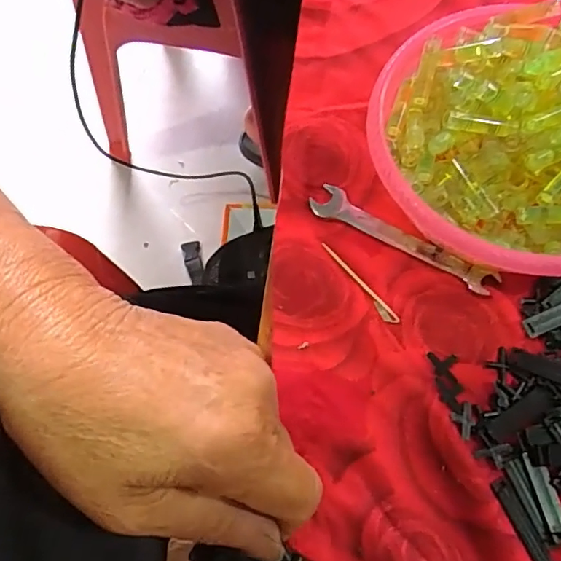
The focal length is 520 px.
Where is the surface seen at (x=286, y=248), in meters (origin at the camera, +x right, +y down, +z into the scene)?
(0.004, -0.019, 0.301)

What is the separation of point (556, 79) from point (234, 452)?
262 millimetres

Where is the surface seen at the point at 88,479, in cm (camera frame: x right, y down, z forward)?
(-6.1, 6.4, 16.4)

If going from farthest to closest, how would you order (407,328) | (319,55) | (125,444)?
(319,55), (407,328), (125,444)

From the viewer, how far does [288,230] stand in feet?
1.008

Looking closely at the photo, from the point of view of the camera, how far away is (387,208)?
1.037 ft

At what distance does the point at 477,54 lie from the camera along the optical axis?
29.1cm

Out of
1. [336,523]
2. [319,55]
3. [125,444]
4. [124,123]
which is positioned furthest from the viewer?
[124,123]

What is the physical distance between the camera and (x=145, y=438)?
0.528 feet

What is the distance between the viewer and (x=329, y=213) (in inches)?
12.39

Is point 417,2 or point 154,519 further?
point 417,2

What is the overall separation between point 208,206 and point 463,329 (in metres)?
0.674

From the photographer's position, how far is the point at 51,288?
179 millimetres

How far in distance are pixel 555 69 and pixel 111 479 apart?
29.6 centimetres

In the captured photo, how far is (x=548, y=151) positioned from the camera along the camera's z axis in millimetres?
278

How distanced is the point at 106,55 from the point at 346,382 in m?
0.631

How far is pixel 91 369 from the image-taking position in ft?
0.540

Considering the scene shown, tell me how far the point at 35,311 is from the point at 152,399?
5.0cm

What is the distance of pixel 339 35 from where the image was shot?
368mm

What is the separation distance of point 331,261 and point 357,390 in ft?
0.247

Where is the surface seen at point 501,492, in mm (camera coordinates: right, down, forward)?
(109, 105, 255)

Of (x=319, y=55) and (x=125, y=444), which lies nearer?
(x=125, y=444)

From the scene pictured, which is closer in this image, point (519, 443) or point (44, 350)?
point (44, 350)
